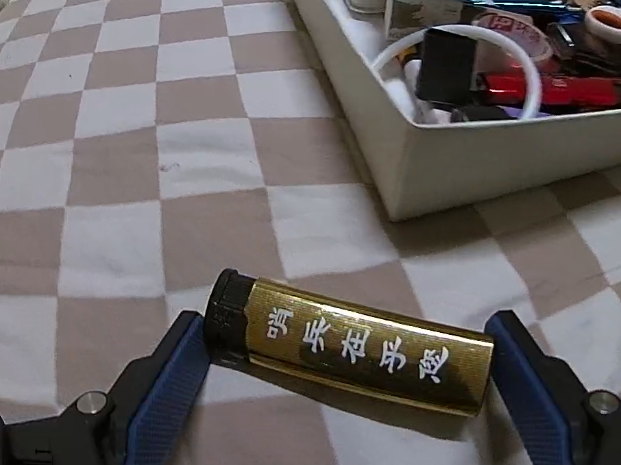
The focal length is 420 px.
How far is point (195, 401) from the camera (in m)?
0.10
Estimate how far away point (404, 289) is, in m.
0.14
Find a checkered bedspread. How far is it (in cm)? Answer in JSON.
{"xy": [10, 216], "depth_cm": 12.8}
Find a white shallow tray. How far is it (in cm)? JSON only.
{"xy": [421, 167], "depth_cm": 12.8}
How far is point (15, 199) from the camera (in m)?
0.13
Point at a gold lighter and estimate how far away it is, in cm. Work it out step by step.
Pixel: (387, 356)
Edges: (336, 387), (357, 304)
Span in pixels = sqrt((357 - 336)**2 + (387 - 304)**2) = 86 px
Actual span ~ 2.2 cm
Distance from the camera = focal length * actual span / span in pixels = 420 * 2.2 / 86 = 10.7 cm
